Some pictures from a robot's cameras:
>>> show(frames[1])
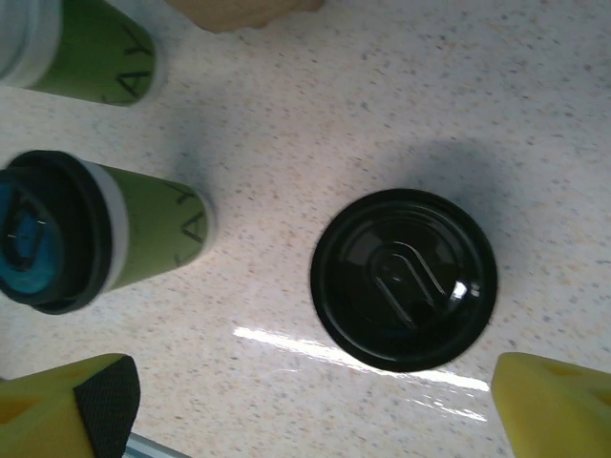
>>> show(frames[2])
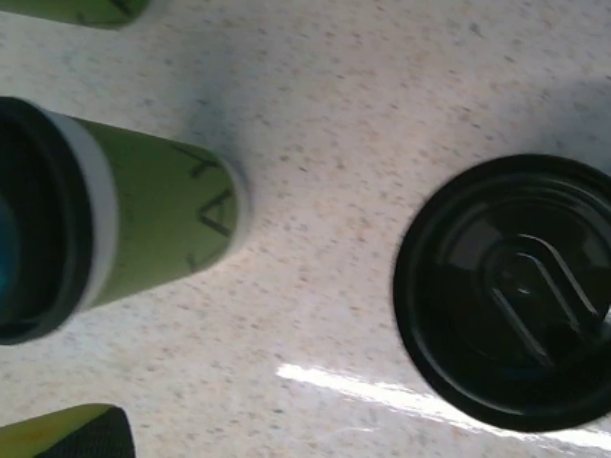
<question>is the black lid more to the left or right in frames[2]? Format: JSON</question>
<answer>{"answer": "left"}</answer>
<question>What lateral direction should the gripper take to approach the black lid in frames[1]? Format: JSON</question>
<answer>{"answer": "left"}</answer>
